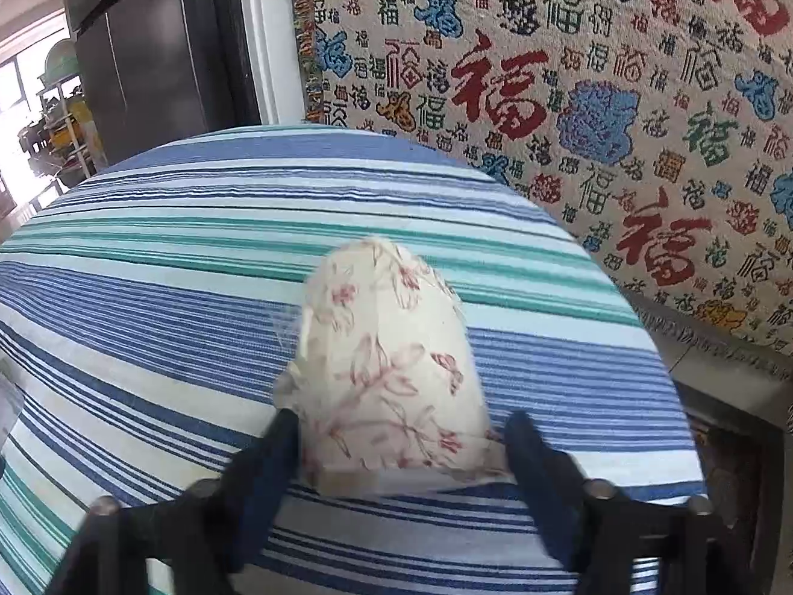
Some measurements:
Test: the crumpled floral paper wad width greater than 10 cm? -> No
how far is it the patterned cloth seen at (619, 79) to the crumpled floral paper wad seen at (390, 375)
Answer in centimetres. -> About 38 cm, straight-line.
Could you estimate how far the crumpled floral paper wad is from the camera? Answer in centimetres. -> About 10 cm from the camera.
